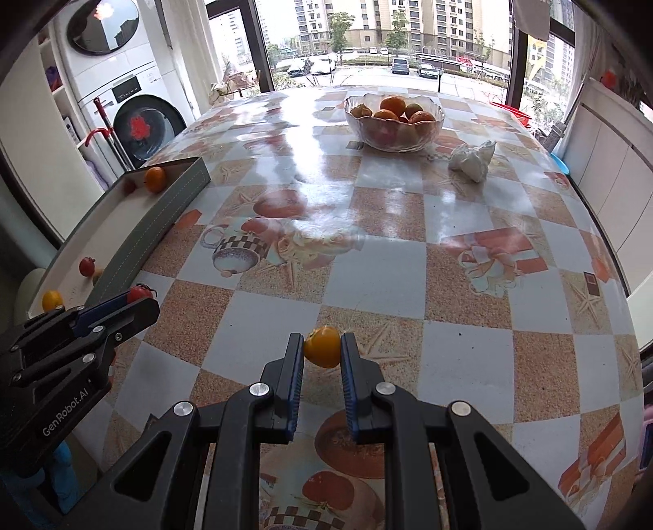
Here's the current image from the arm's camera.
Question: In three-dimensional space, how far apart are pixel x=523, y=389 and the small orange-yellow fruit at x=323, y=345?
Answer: 0.129 m

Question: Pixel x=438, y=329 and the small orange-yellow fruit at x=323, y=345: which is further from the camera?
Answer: pixel x=438, y=329

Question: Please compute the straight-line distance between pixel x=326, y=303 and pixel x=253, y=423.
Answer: 0.103 m

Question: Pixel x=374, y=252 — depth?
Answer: 0.177 m

